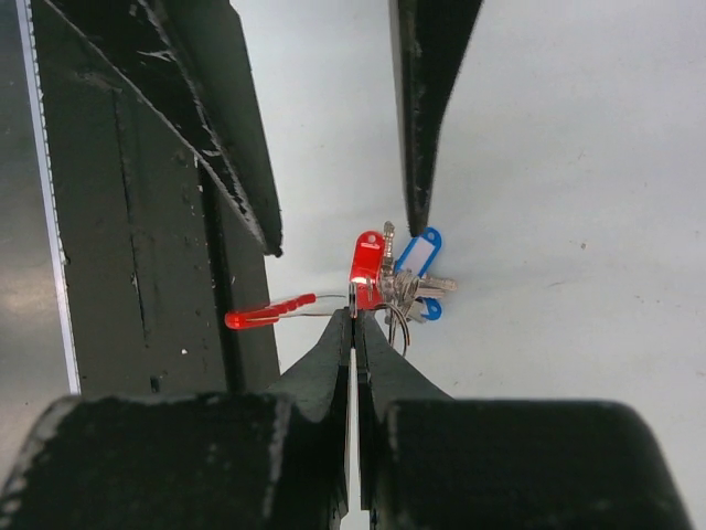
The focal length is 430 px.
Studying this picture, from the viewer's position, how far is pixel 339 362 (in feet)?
0.31

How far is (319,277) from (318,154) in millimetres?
98

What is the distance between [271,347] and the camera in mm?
347

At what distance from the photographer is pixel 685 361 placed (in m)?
0.34

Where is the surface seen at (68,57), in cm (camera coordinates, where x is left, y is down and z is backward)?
(23.2, -16.8, -34.2)

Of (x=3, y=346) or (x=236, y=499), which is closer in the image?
(x=236, y=499)

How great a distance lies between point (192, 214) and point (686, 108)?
0.40m

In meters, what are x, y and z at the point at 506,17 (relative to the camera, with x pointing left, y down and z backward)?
(-0.118, -0.198, -0.337)

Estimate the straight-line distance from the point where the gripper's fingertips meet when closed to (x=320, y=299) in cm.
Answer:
19.6

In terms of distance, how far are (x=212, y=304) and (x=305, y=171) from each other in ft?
0.42

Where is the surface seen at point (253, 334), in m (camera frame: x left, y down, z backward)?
(0.084, 0.053, -0.347)

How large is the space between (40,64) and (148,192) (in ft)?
0.45

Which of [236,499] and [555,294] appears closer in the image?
[236,499]

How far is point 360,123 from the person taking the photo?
34.2 centimetres

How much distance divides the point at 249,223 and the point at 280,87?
24.9 centimetres

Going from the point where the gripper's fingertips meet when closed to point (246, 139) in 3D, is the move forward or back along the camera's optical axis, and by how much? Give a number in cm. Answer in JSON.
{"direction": "back", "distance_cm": 2.4}

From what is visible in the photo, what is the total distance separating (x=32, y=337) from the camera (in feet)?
1.14

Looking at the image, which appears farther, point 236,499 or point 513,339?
point 513,339

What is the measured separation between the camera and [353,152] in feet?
1.12

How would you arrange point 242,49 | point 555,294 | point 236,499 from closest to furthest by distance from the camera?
point 236,499 → point 242,49 → point 555,294

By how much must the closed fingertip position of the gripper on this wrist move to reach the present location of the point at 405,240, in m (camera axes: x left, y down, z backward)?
(-0.038, -0.039, -0.190)

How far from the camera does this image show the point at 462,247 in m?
0.34

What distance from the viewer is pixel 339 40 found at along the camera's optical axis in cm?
34.2

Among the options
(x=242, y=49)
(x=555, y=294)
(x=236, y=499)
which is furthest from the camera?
(x=555, y=294)

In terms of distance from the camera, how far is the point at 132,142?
0.34 metres

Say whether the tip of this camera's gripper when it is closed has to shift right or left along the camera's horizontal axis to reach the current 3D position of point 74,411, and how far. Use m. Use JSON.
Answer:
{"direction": "left", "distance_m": 0.021}

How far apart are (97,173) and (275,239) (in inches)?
10.80
